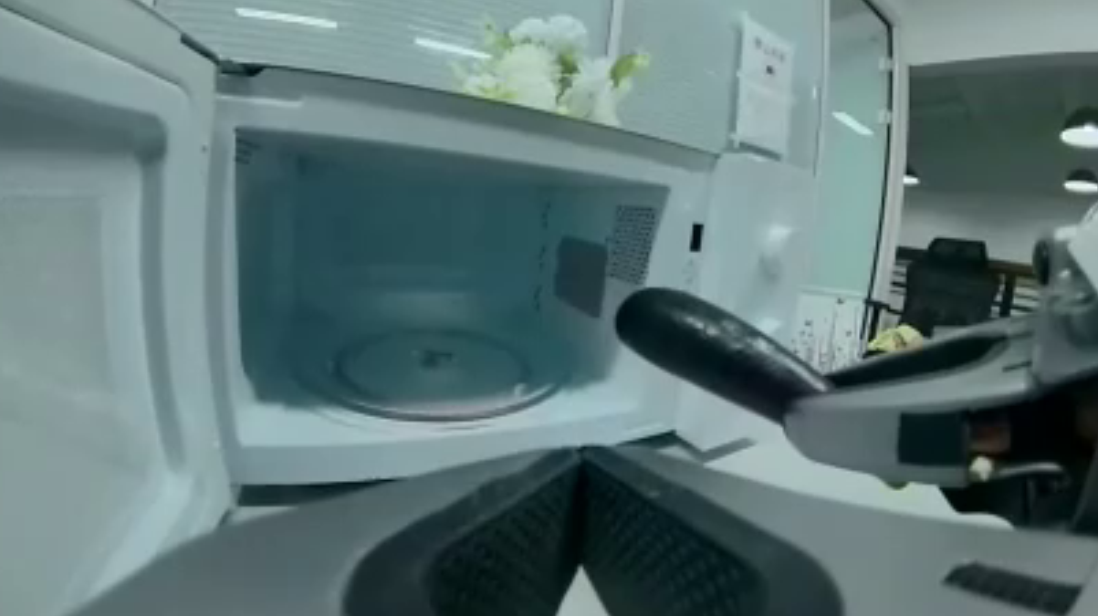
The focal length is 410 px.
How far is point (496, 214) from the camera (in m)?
0.514
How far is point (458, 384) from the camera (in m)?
0.314
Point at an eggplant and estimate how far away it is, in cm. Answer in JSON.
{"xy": [716, 343], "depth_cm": 18.3}
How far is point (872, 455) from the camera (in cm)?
11.7
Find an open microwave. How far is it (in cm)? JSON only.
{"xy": [409, 291], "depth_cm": 48.2}
